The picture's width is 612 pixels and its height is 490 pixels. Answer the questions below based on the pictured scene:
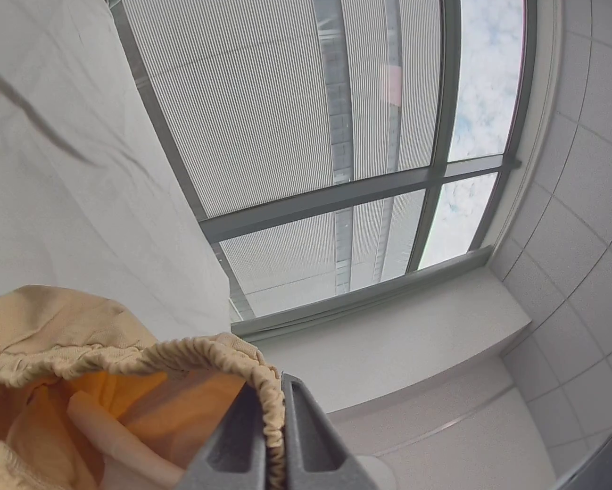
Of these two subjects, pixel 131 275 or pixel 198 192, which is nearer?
pixel 131 275

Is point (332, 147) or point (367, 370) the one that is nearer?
point (332, 147)

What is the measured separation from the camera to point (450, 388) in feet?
7.025

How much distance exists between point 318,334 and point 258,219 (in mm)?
1174

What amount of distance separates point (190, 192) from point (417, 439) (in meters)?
2.835

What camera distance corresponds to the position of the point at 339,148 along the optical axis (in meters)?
1.388

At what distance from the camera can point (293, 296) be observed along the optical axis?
6.601 feet

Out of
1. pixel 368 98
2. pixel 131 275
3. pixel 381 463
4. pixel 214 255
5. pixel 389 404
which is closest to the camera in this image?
pixel 131 275

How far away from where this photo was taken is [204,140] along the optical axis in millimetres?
1099

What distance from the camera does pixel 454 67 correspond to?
1.154 meters

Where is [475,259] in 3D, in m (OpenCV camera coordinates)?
(1.800, 0.137, 2.342)

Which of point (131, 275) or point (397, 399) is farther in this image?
point (397, 399)

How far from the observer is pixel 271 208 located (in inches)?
57.61

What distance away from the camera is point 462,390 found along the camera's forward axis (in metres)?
2.108

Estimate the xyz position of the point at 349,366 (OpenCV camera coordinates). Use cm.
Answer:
(37.2, 97.4, 185.2)

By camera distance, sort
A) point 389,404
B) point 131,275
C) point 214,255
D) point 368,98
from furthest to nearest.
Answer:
point 389,404
point 214,255
point 368,98
point 131,275

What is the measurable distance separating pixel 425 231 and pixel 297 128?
1417 mm

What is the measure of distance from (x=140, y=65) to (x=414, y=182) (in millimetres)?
1653

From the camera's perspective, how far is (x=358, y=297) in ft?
6.787

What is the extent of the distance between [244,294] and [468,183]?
204.2 cm

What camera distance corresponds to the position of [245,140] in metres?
1.177

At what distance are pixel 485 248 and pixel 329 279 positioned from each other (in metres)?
1.788

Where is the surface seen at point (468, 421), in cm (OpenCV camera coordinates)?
(170.8, 173.9, 190.5)
